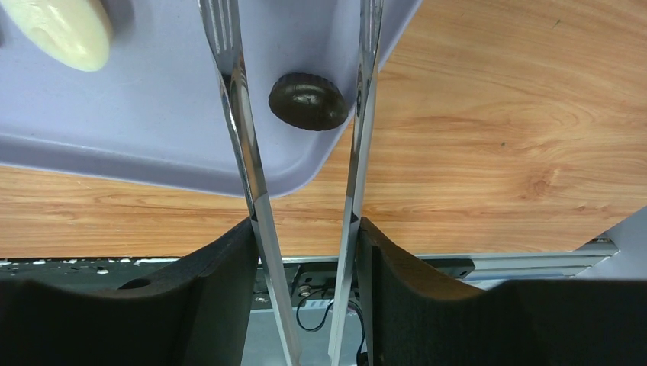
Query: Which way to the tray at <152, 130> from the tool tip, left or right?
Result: left
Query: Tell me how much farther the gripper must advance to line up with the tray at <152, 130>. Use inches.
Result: 1.8 in
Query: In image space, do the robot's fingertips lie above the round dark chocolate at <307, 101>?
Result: no
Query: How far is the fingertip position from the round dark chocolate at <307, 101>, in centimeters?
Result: 5.5 cm
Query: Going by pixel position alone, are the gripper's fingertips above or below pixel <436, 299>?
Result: above
